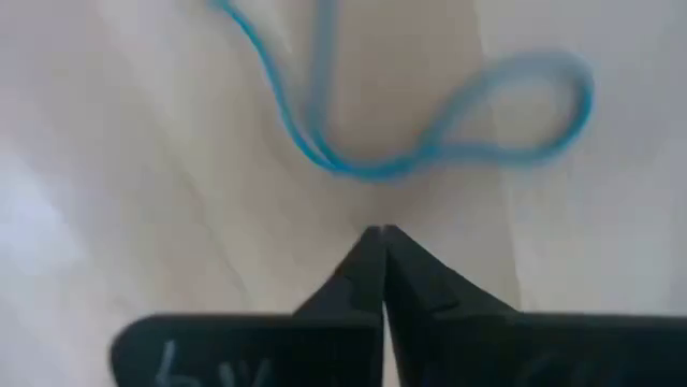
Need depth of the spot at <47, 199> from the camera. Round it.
11 centimetres
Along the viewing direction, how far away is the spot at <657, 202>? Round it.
10 centimetres
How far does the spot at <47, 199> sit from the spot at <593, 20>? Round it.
17 centimetres
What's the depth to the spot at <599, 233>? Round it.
11 centimetres
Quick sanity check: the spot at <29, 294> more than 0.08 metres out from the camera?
Yes
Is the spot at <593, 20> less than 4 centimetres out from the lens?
No
